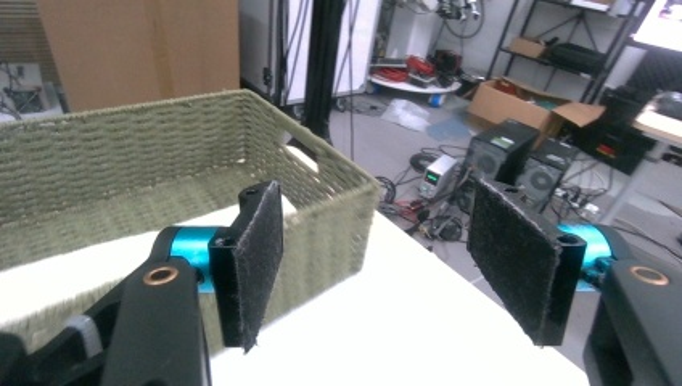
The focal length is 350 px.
Locate the basket and estimate the distance from the camera (millimeters). (145, 151), 425 millimeters
